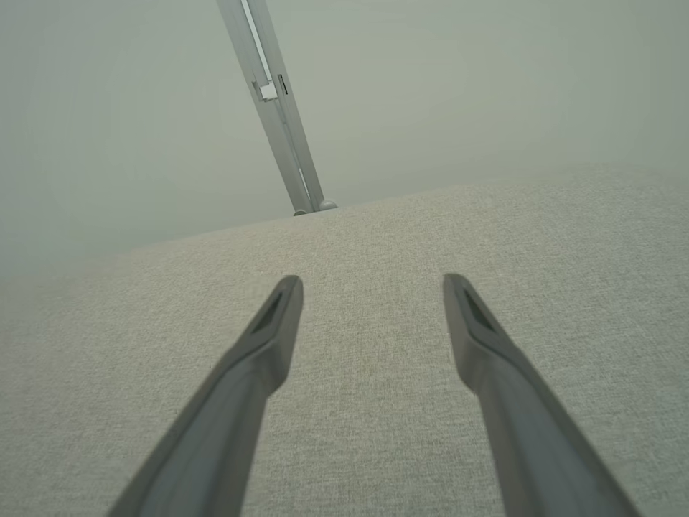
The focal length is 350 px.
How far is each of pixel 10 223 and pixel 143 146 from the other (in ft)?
1.253

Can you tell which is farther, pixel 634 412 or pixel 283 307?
pixel 634 412

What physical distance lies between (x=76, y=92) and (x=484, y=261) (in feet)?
2.319

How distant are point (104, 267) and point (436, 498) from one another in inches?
17.62

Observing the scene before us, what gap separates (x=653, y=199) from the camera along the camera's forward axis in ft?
1.029

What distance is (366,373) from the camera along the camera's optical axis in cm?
22.8

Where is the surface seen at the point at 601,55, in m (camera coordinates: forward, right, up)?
(0.538, 0.416, 0.329)

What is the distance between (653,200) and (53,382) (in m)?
0.552

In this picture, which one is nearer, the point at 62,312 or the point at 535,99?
the point at 62,312

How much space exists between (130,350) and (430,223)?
292 millimetres

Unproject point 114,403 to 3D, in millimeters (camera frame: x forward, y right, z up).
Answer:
(258, -167, -105)

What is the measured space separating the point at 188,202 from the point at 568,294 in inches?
26.47

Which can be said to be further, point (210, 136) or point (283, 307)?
point (210, 136)

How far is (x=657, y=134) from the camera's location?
60.8 centimetres

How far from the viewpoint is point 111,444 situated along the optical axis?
23.1 cm

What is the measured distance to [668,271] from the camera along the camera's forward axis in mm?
242

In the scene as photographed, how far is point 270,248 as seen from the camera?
380 mm

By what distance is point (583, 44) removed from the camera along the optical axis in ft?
1.738

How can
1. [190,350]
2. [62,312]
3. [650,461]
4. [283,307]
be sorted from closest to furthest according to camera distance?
[283,307]
[650,461]
[190,350]
[62,312]

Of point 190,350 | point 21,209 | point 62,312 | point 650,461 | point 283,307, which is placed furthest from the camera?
point 21,209

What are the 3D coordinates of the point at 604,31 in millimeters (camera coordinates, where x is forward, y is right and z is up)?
(518, 407, 357)

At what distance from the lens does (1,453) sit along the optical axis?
246mm

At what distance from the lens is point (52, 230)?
0.754 metres
